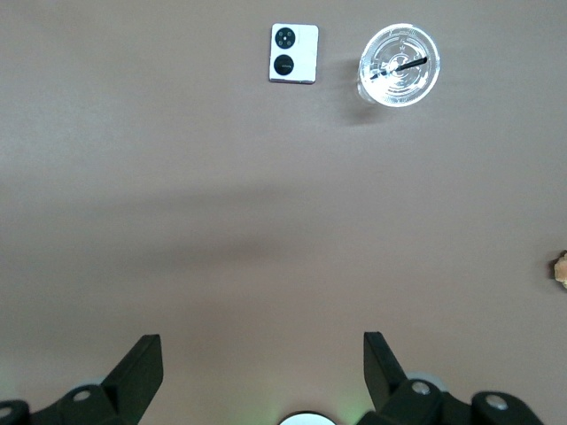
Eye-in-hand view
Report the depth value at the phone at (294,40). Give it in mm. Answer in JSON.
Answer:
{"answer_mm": 539}
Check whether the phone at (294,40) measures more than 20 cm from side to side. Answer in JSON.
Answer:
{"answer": false}
